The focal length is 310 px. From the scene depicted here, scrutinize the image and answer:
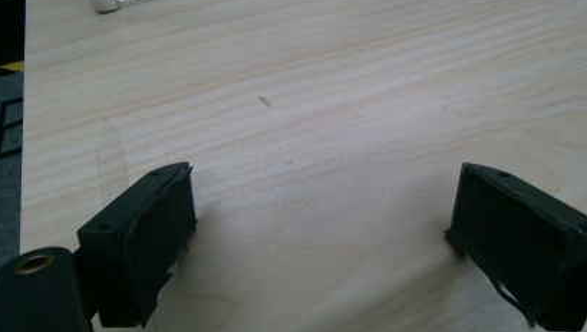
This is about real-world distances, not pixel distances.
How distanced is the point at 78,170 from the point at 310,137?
8.6 centimetres

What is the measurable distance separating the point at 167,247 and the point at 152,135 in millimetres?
59

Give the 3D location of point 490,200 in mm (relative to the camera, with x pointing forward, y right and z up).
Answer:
(75, 48, -8)

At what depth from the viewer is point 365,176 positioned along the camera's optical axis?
11.0cm

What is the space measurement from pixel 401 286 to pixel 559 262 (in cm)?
4.2

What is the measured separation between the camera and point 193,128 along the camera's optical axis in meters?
0.121

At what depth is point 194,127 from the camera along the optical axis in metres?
0.121

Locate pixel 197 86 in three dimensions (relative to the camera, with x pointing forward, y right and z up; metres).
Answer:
(0.131, -0.040, 0.033)

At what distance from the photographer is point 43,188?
0.110 metres

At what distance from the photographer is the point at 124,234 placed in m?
0.061

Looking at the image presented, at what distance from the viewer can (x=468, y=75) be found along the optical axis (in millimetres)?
131

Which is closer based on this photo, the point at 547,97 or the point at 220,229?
the point at 220,229

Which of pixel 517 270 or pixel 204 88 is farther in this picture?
pixel 204 88

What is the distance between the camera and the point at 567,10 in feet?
0.488

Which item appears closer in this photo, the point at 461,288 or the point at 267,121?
the point at 461,288

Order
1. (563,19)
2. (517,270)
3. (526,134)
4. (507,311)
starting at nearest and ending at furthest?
(517,270) < (507,311) < (526,134) < (563,19)

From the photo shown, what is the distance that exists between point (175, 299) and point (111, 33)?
0.416 ft

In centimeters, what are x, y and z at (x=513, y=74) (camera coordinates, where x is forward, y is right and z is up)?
(13.1, 9.3, 3.9)

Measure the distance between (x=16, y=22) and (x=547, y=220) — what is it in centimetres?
155.5

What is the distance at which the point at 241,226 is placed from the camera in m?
0.103

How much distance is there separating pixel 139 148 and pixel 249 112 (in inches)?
1.70

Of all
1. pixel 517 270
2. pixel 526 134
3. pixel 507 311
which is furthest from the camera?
pixel 526 134

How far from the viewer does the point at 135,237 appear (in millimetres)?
63
